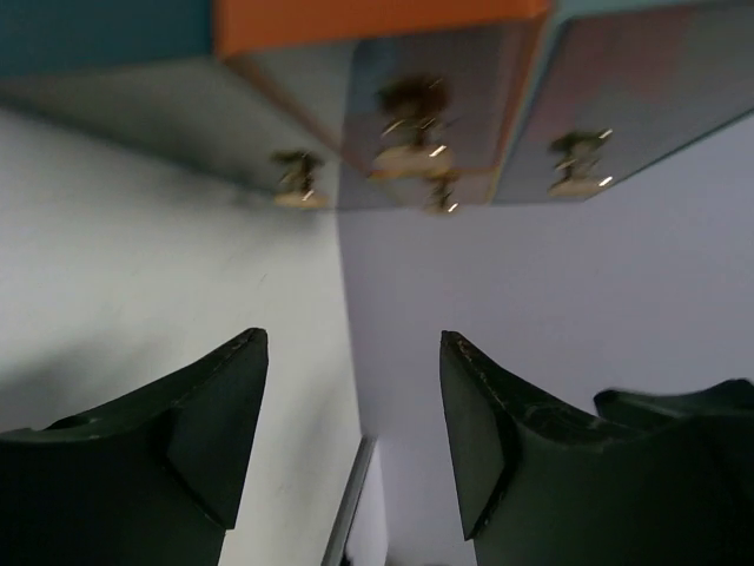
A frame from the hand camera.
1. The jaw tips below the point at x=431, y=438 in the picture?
No.
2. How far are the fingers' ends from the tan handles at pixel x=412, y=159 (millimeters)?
About 73 millimeters straight-line.
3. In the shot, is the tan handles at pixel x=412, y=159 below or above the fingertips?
In the shot, the tan handles at pixel x=412, y=159 is above the fingertips.
